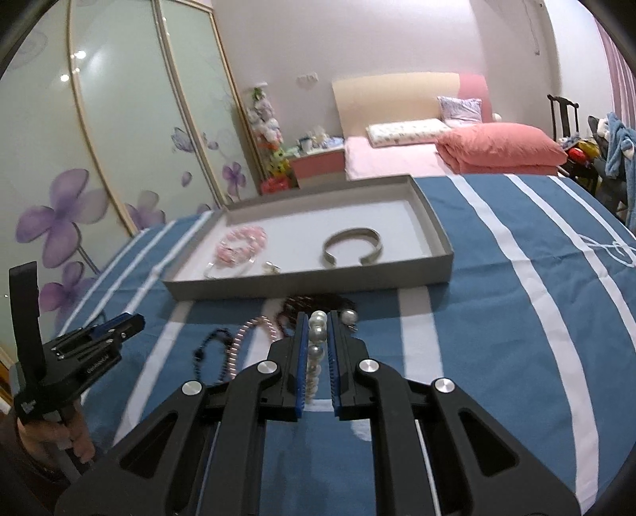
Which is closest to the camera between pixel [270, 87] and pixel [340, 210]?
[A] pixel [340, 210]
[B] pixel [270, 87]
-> A
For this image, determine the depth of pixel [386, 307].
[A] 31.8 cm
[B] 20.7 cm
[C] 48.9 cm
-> B
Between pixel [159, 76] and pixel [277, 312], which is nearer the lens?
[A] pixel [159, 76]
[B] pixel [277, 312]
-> B
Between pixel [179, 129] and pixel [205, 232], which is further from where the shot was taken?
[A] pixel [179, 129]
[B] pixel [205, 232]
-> A
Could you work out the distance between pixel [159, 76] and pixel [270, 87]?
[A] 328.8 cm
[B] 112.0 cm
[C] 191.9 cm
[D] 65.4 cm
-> B
